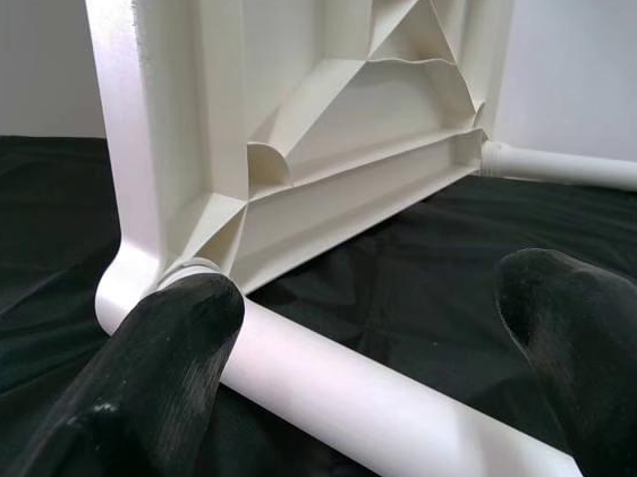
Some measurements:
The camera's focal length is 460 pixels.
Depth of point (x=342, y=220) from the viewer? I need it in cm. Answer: The camera is 33.6 cm from point (x=342, y=220).
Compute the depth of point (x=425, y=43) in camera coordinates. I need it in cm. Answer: I'd estimate 39.1 cm.
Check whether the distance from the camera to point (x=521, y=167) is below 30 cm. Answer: no
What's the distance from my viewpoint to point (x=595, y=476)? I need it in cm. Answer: About 6.9 cm.
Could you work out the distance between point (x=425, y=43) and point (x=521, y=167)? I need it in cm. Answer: Best guess: 23.6 cm.
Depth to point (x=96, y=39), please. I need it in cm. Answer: Point (x=96, y=39) sits about 20.1 cm away.
